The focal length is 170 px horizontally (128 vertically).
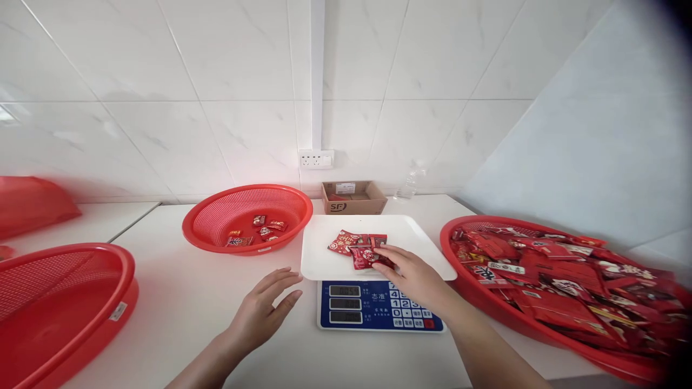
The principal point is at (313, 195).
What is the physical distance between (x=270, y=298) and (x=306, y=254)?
13.3 centimetres

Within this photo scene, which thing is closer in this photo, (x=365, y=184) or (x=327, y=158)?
(x=327, y=158)

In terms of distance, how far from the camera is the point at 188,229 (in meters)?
0.424

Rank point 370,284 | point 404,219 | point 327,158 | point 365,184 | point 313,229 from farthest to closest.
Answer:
point 365,184
point 327,158
point 404,219
point 313,229
point 370,284

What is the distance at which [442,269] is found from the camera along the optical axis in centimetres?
33.2

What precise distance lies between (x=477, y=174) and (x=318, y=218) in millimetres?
671

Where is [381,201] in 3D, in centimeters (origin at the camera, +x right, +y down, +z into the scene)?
(22.3, 2.5, 56.4)

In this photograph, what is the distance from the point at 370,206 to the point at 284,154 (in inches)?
14.54

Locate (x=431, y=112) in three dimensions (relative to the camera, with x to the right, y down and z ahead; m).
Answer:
(0.350, -0.326, 0.508)

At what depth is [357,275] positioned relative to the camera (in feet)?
1.078

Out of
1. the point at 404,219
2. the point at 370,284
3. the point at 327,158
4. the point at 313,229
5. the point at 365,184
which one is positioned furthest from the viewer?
the point at 365,184

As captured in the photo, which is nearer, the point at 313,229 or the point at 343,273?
the point at 343,273

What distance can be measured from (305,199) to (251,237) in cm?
22.5

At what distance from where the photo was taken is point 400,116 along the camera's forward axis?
0.512 meters

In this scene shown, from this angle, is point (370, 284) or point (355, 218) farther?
point (355, 218)

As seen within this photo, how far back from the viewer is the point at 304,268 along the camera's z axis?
339mm

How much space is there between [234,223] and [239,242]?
10.1 cm

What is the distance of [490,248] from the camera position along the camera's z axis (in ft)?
1.195

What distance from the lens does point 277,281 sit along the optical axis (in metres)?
0.269

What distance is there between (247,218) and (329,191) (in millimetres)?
331

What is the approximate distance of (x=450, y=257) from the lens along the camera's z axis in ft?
1.153

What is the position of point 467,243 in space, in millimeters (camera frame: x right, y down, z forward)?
(373, 153, 414)

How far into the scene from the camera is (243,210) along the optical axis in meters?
0.586
